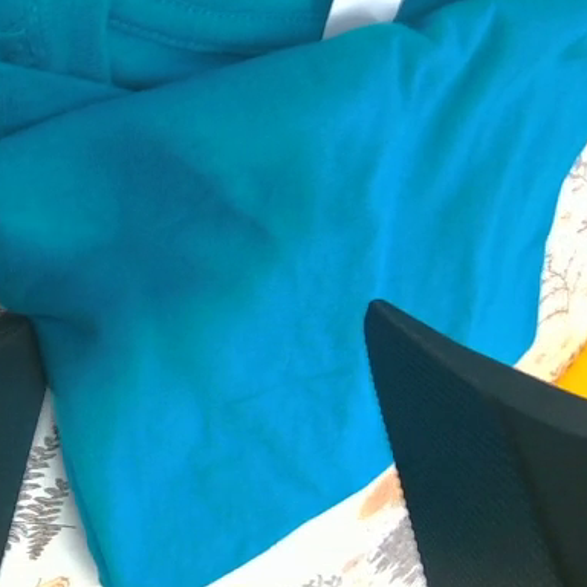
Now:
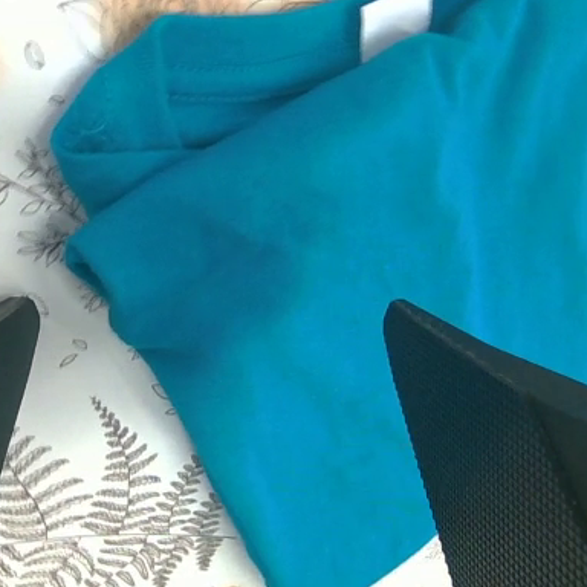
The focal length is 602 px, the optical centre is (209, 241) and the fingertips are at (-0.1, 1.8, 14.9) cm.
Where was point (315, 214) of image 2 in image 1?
[246, 193]
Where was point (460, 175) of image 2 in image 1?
[390, 182]
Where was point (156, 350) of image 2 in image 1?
[44, 317]
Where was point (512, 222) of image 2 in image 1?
[420, 241]
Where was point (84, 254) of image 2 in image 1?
out of view
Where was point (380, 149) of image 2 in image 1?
[325, 137]
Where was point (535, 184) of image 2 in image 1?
[449, 207]
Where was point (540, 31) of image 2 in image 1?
[495, 53]
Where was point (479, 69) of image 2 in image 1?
[435, 76]
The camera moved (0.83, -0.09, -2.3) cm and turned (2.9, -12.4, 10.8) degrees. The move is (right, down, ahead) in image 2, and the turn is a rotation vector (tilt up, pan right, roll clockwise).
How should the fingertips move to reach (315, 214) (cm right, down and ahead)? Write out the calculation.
Same point in image 1: (246, 193)
Lens distortion: small
With the camera's turn undone = (246, 193) rotated by (-2.9, 12.4, -10.8) degrees = (372, 203)
Disparity in x = 372 − 315 = 57 px
Pixels from centre = 372 − 209 = 163 px
Depth = (focal length × move right − pixels from centre × move ahead) / disparity = (602 × 0.83 − 163 × (-2.3)) / 57 = (499.66 − (-374.9)) / 57 = 874.56 / 57 = 15.3 cm
Right of the camera = (x − centre x) × depth / focal length = (315 − 209) × 15.3 / 602 = 2.7 cm
Down from the camera = (y − centre y) × depth / focal length = (214 − 241) × 15.3 / 602 = -0.7 cm
Offset = (right, down, depth) − fingertips = (2.7, -0.7, 15.3) − (-0.1, 1.8, 14.9) = (2.8, -2.5, 0.4) cm
Would the fingertips close on that exact spot? no
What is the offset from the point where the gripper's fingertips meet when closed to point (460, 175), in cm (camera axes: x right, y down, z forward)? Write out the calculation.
Same point in image 1: (390, 182)
Lens distortion: small
With the camera's turn undone = (390, 182) rotated by (-2.9, 12.4, -10.8) degrees = (529, 160)
Disparity in x = 529 − 460 = 69 px
Pixels from centre = 529 − 209 = 320 px
Depth = (focal length × move right − pixels from centre × move ahead) / disparity = (602 × 0.83 − 320 × (-2.3)) / 69 = (499.66 − (-736)) / 69 = 1235.66 / 69 = 17.9 cm
Right of the camera = (x − centre x) × depth / focal length = (460 − 209) × 17.9 / 602 = 7.5 cm
Down from the camera = (y − centre y) × depth / focal length = (175 − 241) × 17.9 / 602 = -2.0 cm
Offset = (right, down, depth) − fingertips = (7.5, -2.0, 17.9) − (-0.1, 1.8, 14.9) = (7.6, -3.8, 3.0) cm
Would the fingertips close on that exact spot? no
